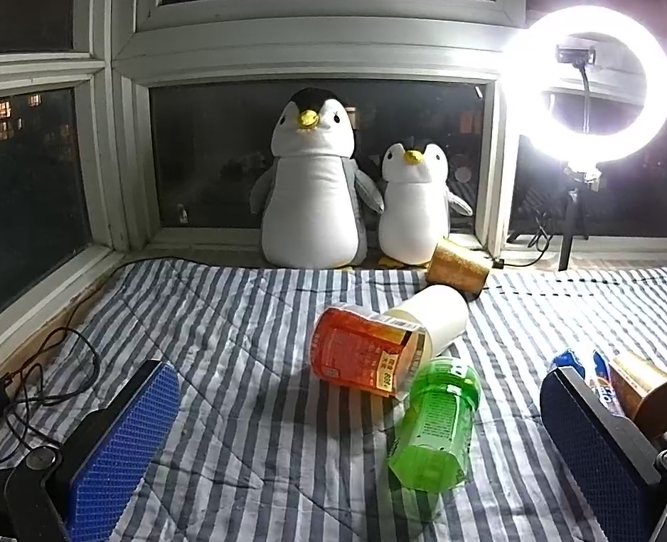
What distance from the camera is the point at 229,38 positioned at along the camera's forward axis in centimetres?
65.4

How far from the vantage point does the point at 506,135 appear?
2.289 ft

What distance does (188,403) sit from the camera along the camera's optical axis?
0.427 m

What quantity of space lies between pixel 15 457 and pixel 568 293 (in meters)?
0.765

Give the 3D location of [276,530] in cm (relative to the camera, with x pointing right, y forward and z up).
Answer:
(-4.7, 29.6, -20.3)

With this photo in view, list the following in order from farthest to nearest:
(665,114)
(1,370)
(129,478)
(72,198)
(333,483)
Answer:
(72,198), (665,114), (1,370), (333,483), (129,478)

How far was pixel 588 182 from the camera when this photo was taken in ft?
2.217

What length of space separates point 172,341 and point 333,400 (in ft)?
0.749

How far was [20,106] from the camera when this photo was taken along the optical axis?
1.730 ft

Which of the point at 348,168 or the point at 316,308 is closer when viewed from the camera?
the point at 316,308

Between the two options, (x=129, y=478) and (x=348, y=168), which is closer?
(x=129, y=478)

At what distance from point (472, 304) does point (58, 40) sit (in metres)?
0.827

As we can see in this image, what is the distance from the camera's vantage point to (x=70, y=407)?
405 millimetres

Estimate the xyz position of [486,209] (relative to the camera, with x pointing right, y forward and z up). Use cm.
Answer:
(28.7, 78.5, 11.4)

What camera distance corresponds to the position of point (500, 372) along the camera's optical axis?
0.468m

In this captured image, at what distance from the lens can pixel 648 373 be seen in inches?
13.70

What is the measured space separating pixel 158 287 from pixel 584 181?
741 mm

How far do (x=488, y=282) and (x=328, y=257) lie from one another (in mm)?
257

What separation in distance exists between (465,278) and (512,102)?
297 millimetres

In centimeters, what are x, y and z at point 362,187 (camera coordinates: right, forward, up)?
(4.7, 70.8, 13.6)

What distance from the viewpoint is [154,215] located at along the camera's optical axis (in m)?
0.856

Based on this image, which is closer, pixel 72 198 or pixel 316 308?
pixel 316 308

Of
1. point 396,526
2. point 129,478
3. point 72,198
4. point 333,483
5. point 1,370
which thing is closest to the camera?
point 129,478
